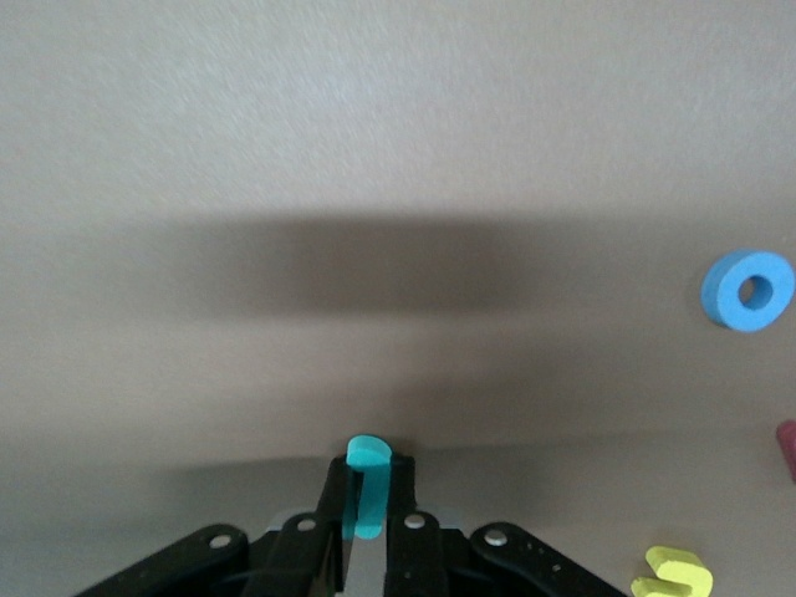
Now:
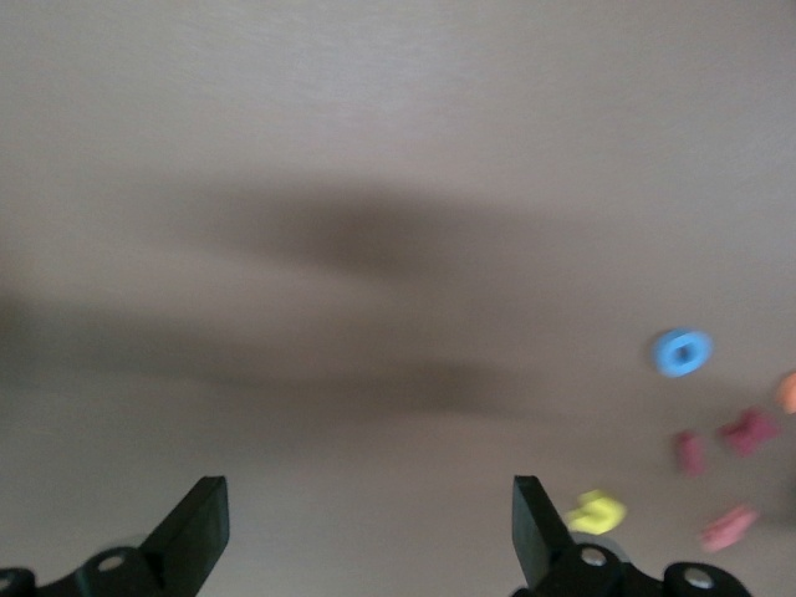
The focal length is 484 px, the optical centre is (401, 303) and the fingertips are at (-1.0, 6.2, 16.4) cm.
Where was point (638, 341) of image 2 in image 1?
[679, 285]
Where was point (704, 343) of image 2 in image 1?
[779, 270]
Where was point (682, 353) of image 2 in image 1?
[752, 289]
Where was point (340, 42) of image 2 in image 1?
out of view
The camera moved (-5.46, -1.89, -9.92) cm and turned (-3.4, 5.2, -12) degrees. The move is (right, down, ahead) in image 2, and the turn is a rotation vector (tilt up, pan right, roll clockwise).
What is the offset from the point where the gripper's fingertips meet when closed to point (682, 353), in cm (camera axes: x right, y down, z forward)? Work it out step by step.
Same point in image 1: (752, 289)
Lens distortion: small
Without the rotation = (752, 289) rotated by (3.4, -5.2, 12) degrees = (687, 327)
Disparity in y = 327 - 353 = -26 px
Pixels from centre = 327 - 303 = 24 px
Depth = (focal length * move down - pixels from centre * move ahead) / disparity = (484 * (-1.89) - 24 * (-9.92)) / (-26) = (-914.76 - (-238.08)) / (-26) = -676.68 / (-26) = 26.0 cm
Right of the camera = (x - centre x) * depth / focal length = (682 - 401) * 26.0 / 484 = 15.1 cm
Down from the camera = (y - centre y) * depth / focal length = (353 - 303) * 26.0 / 484 = 2.7 cm
Offset = (right, down, depth) - fingertips = (15.1, 2.7, 26.0) - (-1.0, 6.2, 16.4) = (16.1, -3.5, 9.6) cm
Would closing now pinch that exact spot? no
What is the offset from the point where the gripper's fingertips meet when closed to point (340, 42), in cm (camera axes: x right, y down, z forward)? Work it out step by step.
Same point in image 1: out of view, so can't triangulate
Depth by eye ≈ 19.4 cm
Right of the camera = (x - centre x) * depth / focal length = (340 - 401) * 19.4 / 484 = -2.4 cm
Down from the camera = (y - centre y) * depth / focal length = (42 - 303) * 19.4 / 484 = -10.5 cm
Offset = (right, down, depth) - fingertips = (-2.4, -10.5, 19.4) - (-1.0, 6.2, 16.4) = (-1.4, -16.7, 3.0) cm
Would closing now pinch that exact spot? no
